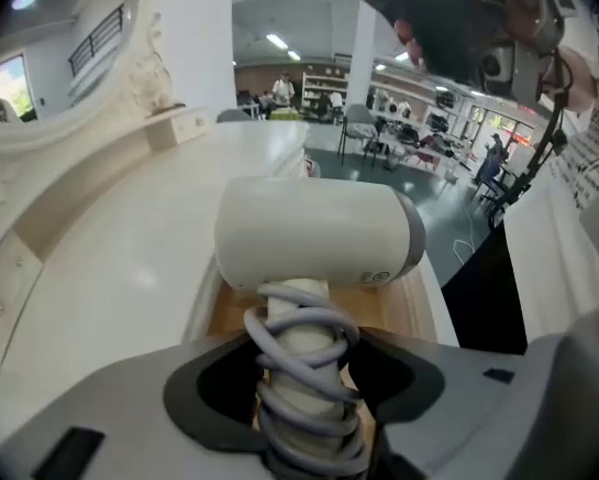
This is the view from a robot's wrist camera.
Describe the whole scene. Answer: A gripper holds a white hair dryer with a grey cord wrapped around its handle, above an open drawer in a white dressing table. A mirror with an ornate white frame stands on the left. Behind is a large room with chairs, cluttered tables, shelves and some people.
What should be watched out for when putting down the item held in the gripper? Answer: Keep its coiled cord from snagging.
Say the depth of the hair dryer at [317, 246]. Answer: ~2.8 inches
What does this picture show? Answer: A close view of a gripper holding a white hair dryer over an open drawer of a white dressing table, with a busy workspace in the background.
